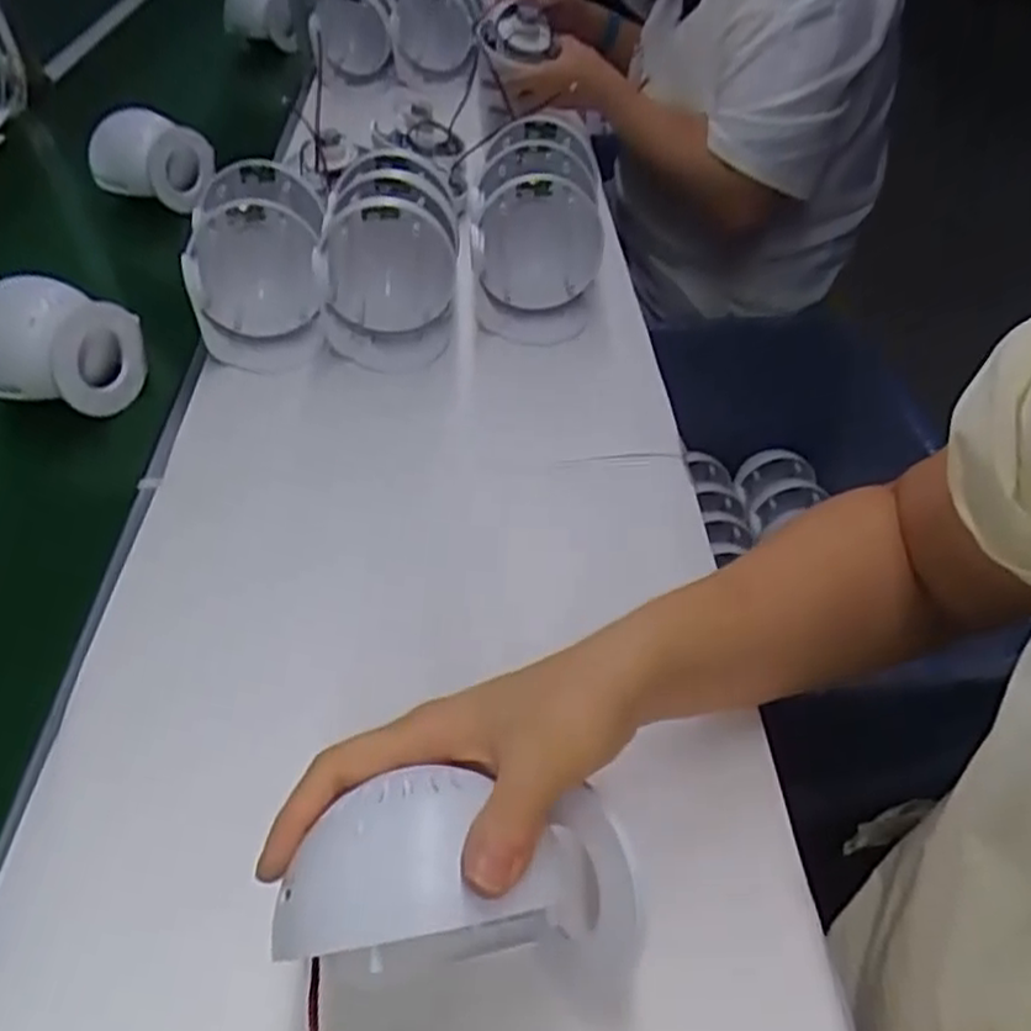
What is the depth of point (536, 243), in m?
0.645
